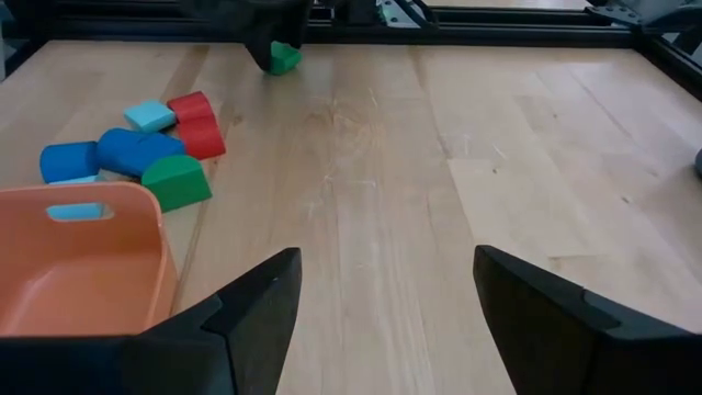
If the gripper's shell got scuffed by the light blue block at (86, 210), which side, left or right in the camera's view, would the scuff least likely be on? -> Right
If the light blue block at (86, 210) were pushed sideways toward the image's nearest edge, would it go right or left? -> Left
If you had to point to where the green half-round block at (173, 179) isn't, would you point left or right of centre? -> Right
